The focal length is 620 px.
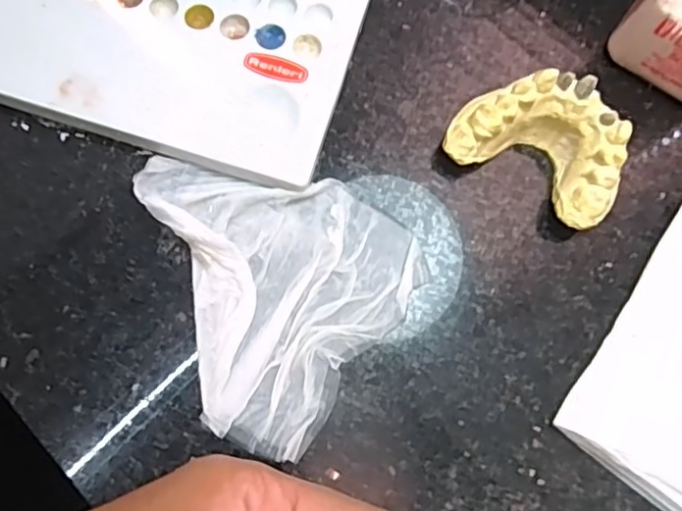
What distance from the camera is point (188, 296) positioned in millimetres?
203

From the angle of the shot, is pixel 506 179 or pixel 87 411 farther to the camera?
pixel 506 179

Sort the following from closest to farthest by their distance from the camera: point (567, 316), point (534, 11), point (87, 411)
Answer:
1. point (87, 411)
2. point (567, 316)
3. point (534, 11)

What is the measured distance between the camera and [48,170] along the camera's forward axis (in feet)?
0.686

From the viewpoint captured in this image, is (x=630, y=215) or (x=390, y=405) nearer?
(x=390, y=405)

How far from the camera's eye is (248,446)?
0.195 metres

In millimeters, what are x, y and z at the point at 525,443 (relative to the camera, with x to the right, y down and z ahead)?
(56, 57, 204)

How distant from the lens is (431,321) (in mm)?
210

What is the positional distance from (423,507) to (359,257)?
78 millimetres

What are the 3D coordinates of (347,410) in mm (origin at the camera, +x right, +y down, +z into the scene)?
(2, 48, 201)

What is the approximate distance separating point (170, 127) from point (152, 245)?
0.136ft

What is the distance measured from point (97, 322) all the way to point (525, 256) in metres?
0.144

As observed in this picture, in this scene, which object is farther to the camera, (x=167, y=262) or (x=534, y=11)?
(x=534, y=11)

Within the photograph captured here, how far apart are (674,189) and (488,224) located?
0.066m

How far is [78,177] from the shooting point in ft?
0.686

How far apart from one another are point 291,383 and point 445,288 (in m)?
0.059

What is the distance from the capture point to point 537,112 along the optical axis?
0.700ft

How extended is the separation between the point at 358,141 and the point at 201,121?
0.056 meters

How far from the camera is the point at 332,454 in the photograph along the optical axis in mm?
197

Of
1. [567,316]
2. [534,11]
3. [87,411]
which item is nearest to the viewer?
[87,411]

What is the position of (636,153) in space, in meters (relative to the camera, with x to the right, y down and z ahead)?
(0.102, -0.036, 0.231)

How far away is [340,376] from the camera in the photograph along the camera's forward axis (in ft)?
0.665

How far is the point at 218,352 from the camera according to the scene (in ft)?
0.655
